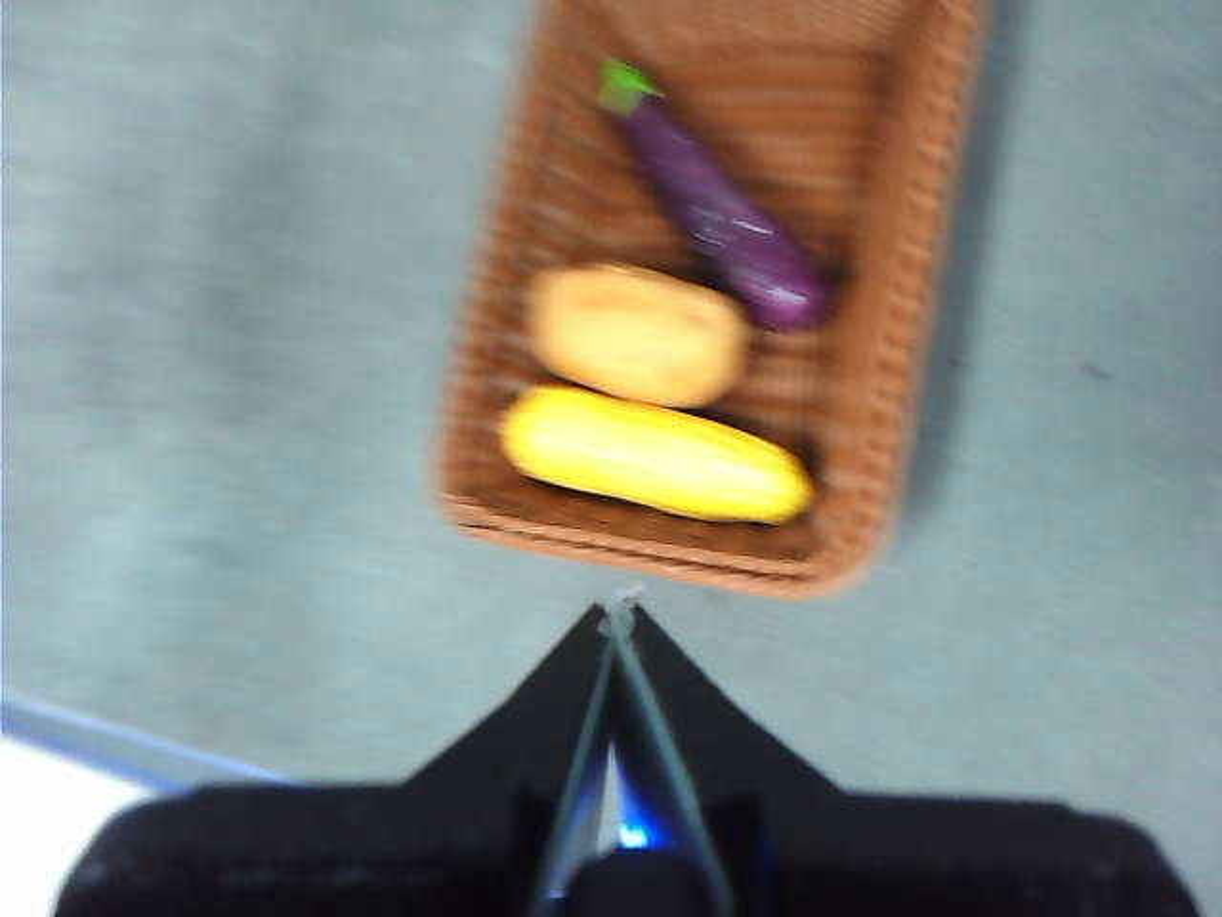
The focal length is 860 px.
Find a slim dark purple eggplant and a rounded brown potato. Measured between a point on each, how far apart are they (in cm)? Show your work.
Slim dark purple eggplant: at (722, 220), depth ≈ 37.1 cm
Rounded brown potato: at (636, 333), depth ≈ 36.1 cm
Gap across the image ≈ 6.2 cm
Depth gap = 37.1 − 36.1 = 1.0 cm
Distance = √(gap across the image² + depth gap²) = √(6.2² + 1.0²) = 6.3 cm
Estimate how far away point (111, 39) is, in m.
0.57
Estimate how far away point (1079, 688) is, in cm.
34.9
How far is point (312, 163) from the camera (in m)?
0.50
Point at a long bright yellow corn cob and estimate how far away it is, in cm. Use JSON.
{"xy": [655, 455], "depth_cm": 37.0}
